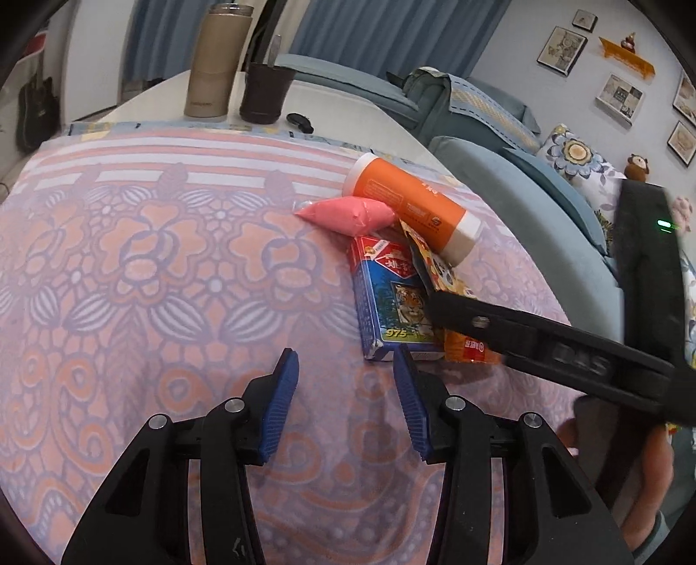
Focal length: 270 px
Question: camera distance: point (316, 465) less than point (404, 321)?
A: No B: Yes
Answer: B: Yes

Question: What's the length of the vector from point (404, 321) to point (129, 258)?
A: 2 cm B: 18 cm C: 4 cm D: 8 cm
Answer: B: 18 cm

Question: From the camera's viewpoint, is point (135, 250) closer in than point (209, 92)?
A: Yes B: No
Answer: A: Yes

Question: How far away does point (140, 164) sit from the point where this was shot?
A: 66 cm B: 18 cm C: 35 cm D: 124 cm
Answer: B: 18 cm

Question: Camera-to-point (513, 181) range?
A: 71 cm B: 150 cm C: 313 cm
Answer: A: 71 cm

Question: From this vantage point, how far off is point (129, 258)?
A: 7 cm B: 2 cm C: 13 cm D: 4 cm
Answer: C: 13 cm

Question: How far would I have to move to get from point (135, 250) to point (140, 164) in a straight line?
A: 13 cm B: 6 cm C: 9 cm D: 19 cm
Answer: A: 13 cm

